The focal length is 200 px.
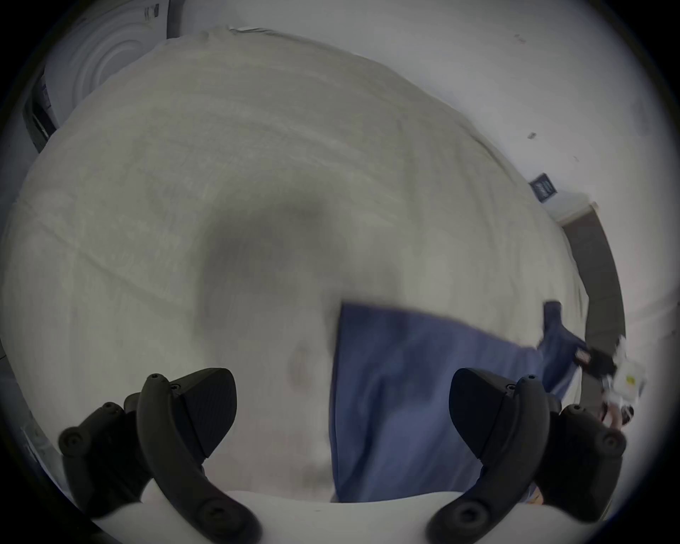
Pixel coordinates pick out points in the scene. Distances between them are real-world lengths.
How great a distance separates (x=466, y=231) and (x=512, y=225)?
0.218 meters

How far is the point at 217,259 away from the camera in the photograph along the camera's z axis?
0.130m

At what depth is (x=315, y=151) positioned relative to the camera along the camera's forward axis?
18.5 cm

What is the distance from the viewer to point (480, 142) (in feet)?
1.364

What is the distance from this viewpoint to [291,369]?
0.421ft

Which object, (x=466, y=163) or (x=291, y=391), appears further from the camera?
(x=466, y=163)

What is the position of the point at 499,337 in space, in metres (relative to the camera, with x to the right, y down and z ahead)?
(0.219, 0.089, 0.212)

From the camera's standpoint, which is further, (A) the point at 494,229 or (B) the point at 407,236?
(A) the point at 494,229

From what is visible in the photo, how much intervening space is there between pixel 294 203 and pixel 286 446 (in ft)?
0.640

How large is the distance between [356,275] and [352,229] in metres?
0.041

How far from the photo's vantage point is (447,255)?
8.19 inches

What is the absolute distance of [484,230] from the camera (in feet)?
0.845

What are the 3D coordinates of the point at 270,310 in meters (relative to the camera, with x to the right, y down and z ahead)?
(-0.049, 0.026, 0.134)

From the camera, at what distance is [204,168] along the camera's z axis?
14.1 cm

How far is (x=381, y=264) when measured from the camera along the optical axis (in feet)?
0.571

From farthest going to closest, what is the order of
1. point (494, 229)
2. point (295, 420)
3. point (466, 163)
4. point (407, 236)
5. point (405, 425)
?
point (466, 163), point (494, 229), point (407, 236), point (405, 425), point (295, 420)

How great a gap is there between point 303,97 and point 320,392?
1.132ft

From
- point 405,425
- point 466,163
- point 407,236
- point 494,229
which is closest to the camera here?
point 405,425

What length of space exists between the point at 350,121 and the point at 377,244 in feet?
0.603

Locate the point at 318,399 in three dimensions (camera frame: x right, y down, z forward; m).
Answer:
(-0.016, 0.093, 0.128)

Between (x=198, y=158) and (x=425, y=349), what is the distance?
10.92 inches

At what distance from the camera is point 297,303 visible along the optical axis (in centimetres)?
14.2
